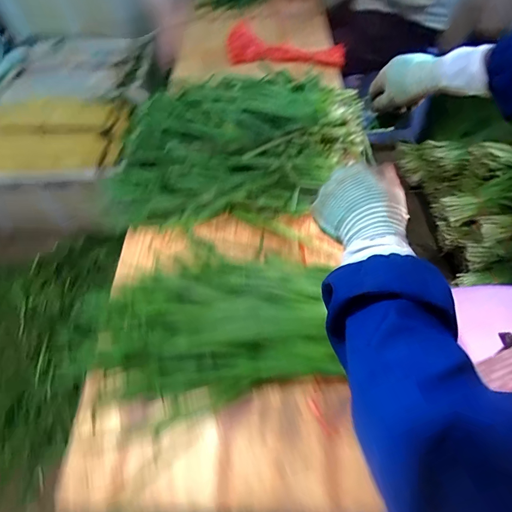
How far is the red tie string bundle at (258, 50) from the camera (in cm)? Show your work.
Endpoints: (225, 43), (344, 46)
Physical span ≈ 32.7 cm
Span in pixels = sqrt((344 - 225)^2 + (46 - 43)^2) = 119 px
Focal length ≈ 350 px
Distance from the camera = focal length * physical span / span in pixels = 350 * 32.7 / 119 = 96.2 cm
